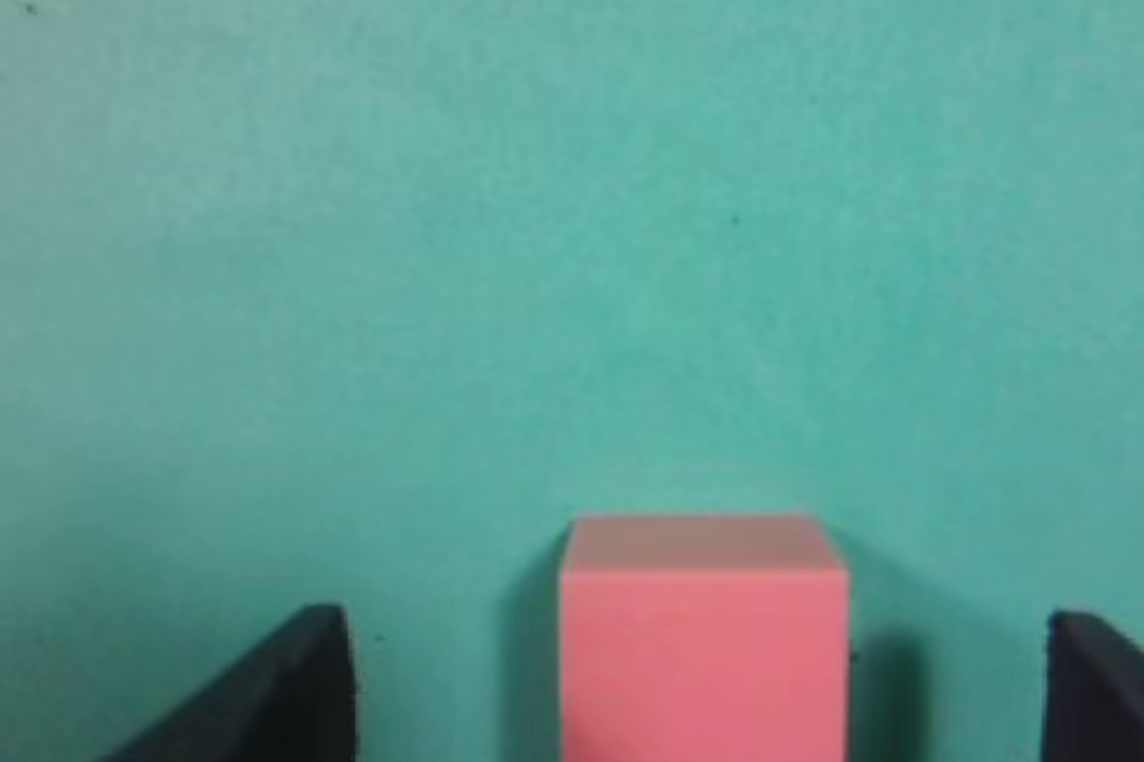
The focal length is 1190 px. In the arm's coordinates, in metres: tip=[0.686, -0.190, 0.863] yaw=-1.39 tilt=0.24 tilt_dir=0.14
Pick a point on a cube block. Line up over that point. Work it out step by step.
Cube block: at (699, 678)
Going straight down, the gripper lands at: (686, 533)
Error right in the image ≈ 0.002 m
Error up in the image ≈ -0.016 m
Image right, in the arm's axes = (cos(yaw), sin(yaw)) = (cos(-1.39), sin(-1.39)) = (0.180, -0.984)
Image up, in the arm's axes = (-sin(yaw), cos(yaw)) = (0.984, 0.180)
Move = error right × image right + error up × image up = 0.002 × (0.180, -0.984) + (-0.016) × (0.984, 0.180) = (-0.015, -0.005) m
New position = tip + move = (0.686, -0.190) + (-0.015, -0.005) = (0.671, -0.195) m
Distance to move = √((-0.015)² + (-0.005)²) = 0.016 m
Lined up to begin with (within 0.02 m)? 0.016 < 0.02, so yes
